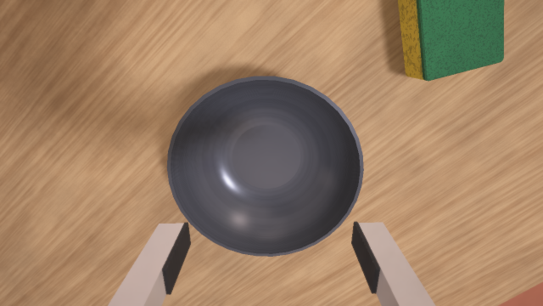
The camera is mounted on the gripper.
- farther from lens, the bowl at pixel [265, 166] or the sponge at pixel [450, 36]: The bowl.
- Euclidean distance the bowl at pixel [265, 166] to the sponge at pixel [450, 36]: 7.4 inches.
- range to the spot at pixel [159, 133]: 11.1 inches.
